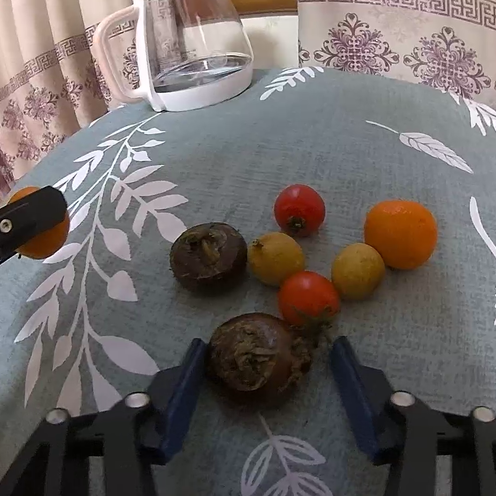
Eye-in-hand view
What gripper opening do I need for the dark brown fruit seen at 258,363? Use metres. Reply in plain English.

Around 0.039 metres across.

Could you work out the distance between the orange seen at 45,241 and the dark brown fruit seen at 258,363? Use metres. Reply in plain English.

Around 0.111 metres.

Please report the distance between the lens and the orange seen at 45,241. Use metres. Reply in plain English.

The camera is 0.104 metres from the orange seen at 45,241.

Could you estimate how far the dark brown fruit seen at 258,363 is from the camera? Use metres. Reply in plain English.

Close to 0.102 metres.

